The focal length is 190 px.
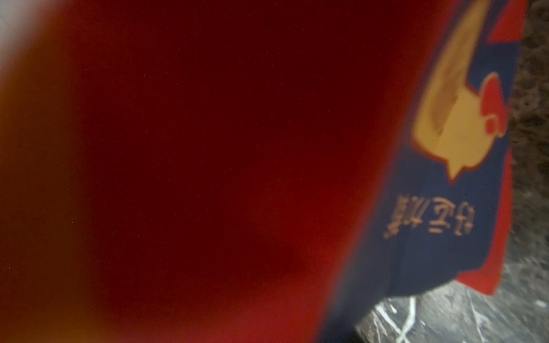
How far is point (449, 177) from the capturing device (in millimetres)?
88

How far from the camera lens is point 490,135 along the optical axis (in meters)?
0.088

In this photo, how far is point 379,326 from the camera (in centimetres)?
16.5

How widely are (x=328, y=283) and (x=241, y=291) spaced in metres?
0.034

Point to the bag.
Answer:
[237,149]

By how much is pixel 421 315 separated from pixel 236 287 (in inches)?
5.91

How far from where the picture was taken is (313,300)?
0.072 m

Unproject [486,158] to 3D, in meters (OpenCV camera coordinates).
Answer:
(0.100, -0.005, 0.091)

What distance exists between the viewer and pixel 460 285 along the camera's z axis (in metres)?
0.123

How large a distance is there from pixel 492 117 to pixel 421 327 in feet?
0.467

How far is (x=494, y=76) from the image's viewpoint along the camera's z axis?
82 mm

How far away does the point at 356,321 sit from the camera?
78 millimetres

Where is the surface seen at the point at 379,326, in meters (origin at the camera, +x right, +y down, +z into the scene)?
(0.090, 0.126, 0.165)

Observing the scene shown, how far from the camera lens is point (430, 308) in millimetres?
136

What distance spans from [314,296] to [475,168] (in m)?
0.094
